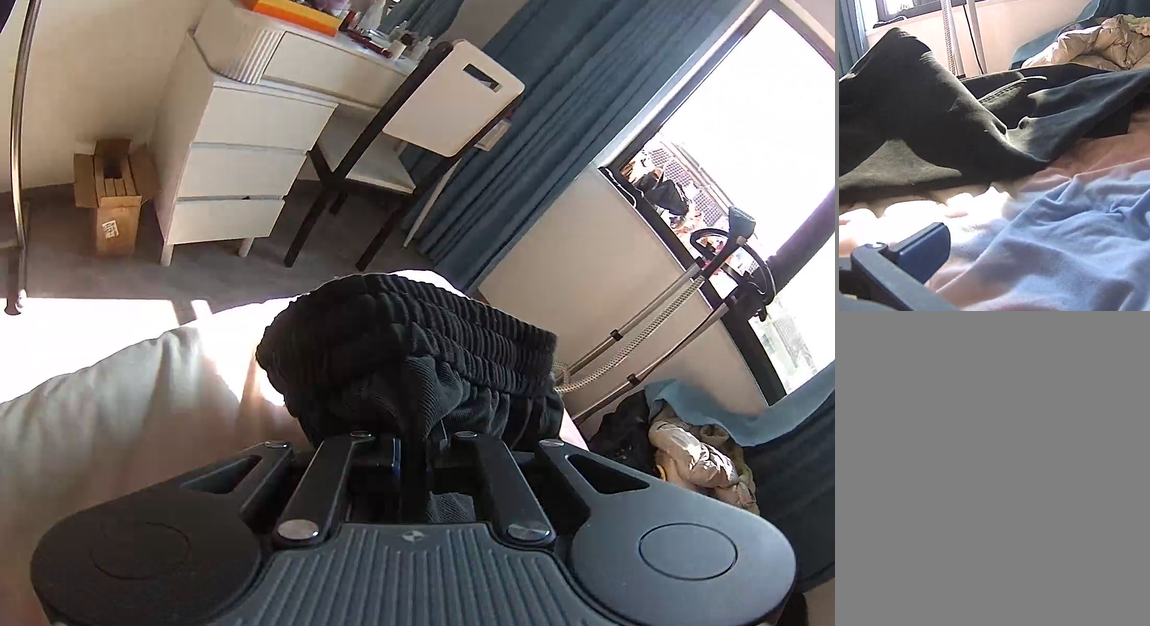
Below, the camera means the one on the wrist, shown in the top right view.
Along the viewing direction, how far away is pixel (859, 196)?
Pixel (859, 196) sits about 359mm away.
Farther one, the pants located at (921, 121) or pixel (1009, 191)?
The pants located at (921, 121) is farther.
Depth estimate for pixel (1137, 288), please.
About 177mm.
distance camera pixel (875, 35)
1776mm or so.
Find the depth of pixel (1114, 285).
It's roughly 183mm from the lens.
What's the camera depth reading for pixel (987, 129)?
392mm or so.
